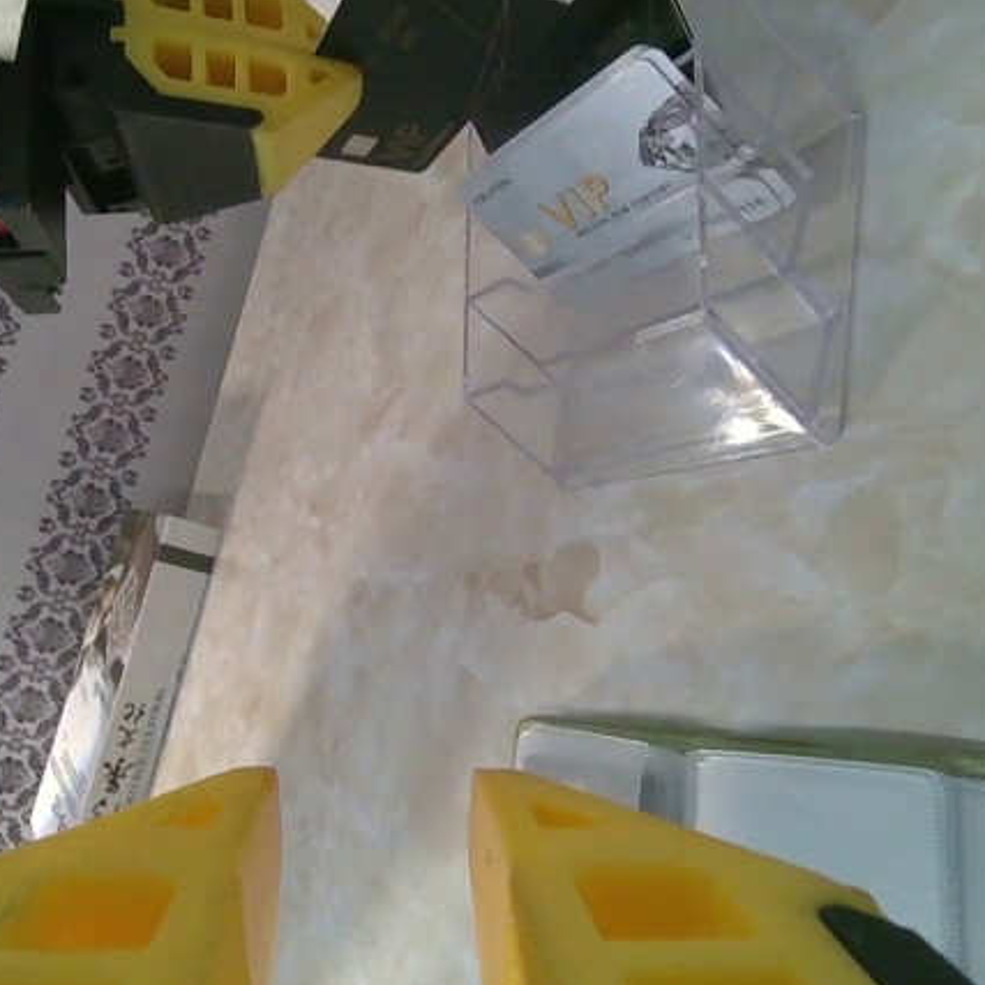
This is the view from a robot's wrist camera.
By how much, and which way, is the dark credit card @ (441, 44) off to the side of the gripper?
1.9 centimetres right
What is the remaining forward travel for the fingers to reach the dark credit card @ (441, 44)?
Approximately 19.3 centimetres
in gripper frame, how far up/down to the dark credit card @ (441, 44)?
7.0 centimetres up
